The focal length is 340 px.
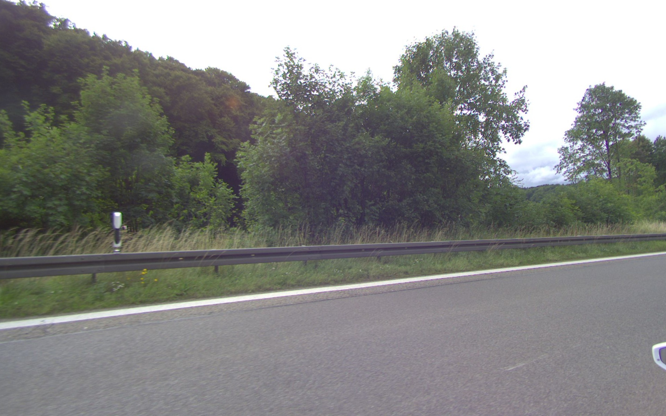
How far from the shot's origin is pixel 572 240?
12729 mm

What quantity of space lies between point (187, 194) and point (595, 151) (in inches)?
2093

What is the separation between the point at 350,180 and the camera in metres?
12.1

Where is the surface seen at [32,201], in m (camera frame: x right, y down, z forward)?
(-8.48, -0.18, 9.78)

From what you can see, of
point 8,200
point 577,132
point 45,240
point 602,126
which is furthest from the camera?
point 577,132

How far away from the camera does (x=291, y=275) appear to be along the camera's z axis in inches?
276

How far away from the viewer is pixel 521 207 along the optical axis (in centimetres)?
1627

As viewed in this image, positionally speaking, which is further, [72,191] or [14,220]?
[72,191]

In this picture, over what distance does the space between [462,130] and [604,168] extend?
45165mm

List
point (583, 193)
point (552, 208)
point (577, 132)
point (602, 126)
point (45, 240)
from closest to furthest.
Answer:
point (45, 240) → point (552, 208) → point (583, 193) → point (602, 126) → point (577, 132)

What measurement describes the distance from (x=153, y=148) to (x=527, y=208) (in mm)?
16113

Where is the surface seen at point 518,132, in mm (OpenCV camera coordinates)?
(11741, -4576, 21723)

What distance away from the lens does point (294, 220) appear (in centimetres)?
1002

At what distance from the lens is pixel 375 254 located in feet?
28.6

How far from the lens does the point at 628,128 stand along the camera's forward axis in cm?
4469

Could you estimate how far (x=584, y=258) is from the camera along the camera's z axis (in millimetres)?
11301

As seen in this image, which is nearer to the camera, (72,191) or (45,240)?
(45,240)

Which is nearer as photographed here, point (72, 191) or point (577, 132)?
point (72, 191)

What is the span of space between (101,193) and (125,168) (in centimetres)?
112

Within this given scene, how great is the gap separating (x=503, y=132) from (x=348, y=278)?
17.8m

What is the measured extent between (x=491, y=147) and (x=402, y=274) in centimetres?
1491

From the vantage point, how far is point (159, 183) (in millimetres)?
12386

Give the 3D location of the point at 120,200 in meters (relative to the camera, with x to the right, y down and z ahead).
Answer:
(-8.20, -0.29, 13.36)
